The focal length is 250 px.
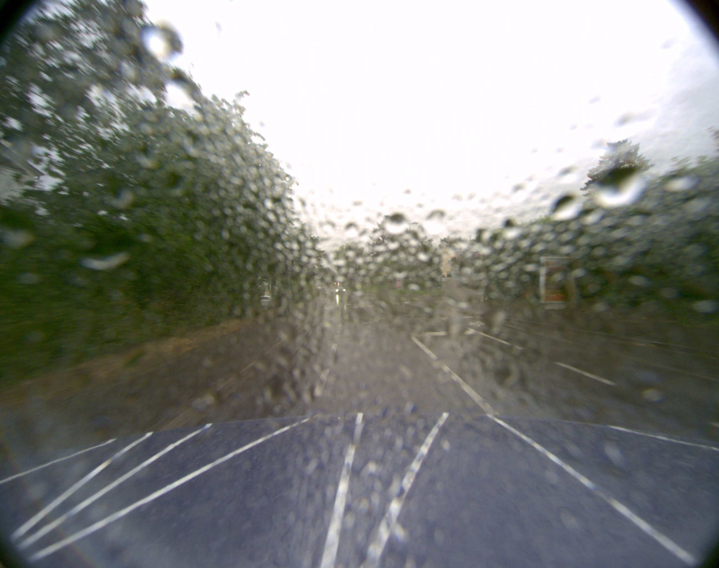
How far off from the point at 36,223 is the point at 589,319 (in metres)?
14.8

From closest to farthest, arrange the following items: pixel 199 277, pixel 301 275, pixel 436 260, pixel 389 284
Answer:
pixel 199 277
pixel 436 260
pixel 389 284
pixel 301 275

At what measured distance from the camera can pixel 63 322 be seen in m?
3.92

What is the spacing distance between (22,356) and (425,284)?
28.8 m

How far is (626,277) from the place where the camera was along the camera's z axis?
826 centimetres

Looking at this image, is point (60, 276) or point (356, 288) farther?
point (356, 288)

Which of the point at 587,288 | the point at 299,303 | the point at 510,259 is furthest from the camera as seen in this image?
the point at 299,303

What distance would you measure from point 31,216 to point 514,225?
17.3 meters

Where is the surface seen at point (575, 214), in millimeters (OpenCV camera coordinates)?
(8191, -2758, 9628)

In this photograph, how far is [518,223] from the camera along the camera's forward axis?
12720 millimetres

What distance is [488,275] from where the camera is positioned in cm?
1559

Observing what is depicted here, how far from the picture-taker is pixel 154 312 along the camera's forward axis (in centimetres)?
565

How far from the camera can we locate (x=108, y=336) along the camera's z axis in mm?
4414

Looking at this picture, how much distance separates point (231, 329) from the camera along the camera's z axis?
829cm

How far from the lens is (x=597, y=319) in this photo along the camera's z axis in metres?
8.02

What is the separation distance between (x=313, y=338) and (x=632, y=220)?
34.3ft

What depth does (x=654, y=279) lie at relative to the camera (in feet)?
24.1

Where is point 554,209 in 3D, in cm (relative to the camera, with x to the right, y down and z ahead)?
(831, -330, 1082)

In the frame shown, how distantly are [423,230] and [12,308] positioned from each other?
63.7 meters

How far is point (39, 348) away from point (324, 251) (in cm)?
4811

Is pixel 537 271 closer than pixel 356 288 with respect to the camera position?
Yes

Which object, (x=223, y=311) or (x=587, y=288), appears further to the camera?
(x=587, y=288)

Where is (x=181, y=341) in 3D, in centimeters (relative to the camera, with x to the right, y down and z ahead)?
(-446, 135, 626)
